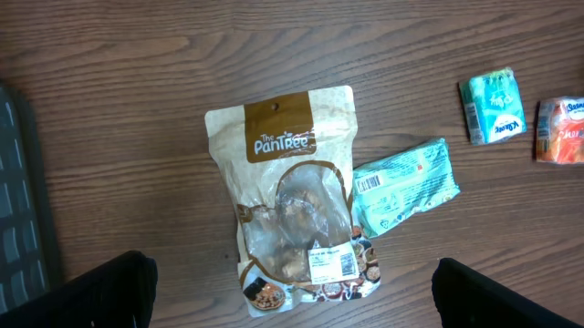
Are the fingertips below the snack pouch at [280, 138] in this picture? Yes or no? Yes
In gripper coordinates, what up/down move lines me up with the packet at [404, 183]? Down: 8.7 cm
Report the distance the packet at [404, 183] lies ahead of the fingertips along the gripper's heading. 20.8 cm
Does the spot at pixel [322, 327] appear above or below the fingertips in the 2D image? Below
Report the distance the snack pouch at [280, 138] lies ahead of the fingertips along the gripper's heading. 20.1 cm
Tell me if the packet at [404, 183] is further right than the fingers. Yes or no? Yes
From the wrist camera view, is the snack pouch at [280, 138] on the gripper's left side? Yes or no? Yes
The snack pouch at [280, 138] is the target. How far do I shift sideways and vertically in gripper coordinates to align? Left: 1.2 cm and down: 3.2 cm
